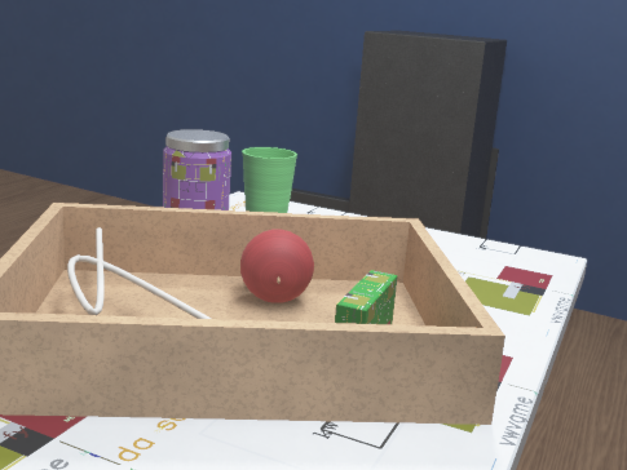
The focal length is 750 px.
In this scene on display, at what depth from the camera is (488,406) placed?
575 mm

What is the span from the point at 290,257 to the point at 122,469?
29.1 cm

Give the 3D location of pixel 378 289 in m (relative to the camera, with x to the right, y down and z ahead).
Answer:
(0.056, 0.047, 0.645)

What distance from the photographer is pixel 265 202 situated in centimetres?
94.0

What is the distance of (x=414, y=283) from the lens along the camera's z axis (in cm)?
79.5

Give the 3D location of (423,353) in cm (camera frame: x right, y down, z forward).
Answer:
(8.1, 8.7, 55.6)

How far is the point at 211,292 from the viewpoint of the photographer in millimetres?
782

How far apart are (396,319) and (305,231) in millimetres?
146

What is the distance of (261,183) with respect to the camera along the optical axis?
0.931m

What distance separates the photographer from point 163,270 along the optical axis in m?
0.822

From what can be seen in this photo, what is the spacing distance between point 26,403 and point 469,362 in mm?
326

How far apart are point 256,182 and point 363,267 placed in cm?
18.8

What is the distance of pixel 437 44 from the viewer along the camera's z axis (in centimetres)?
266.1

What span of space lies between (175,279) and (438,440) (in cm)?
36.7

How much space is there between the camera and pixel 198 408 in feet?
1.822

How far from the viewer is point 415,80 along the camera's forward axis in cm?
272.7

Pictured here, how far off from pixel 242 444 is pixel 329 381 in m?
0.078

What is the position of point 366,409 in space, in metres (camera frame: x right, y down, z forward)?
(0.040, 0.132, 0.567)
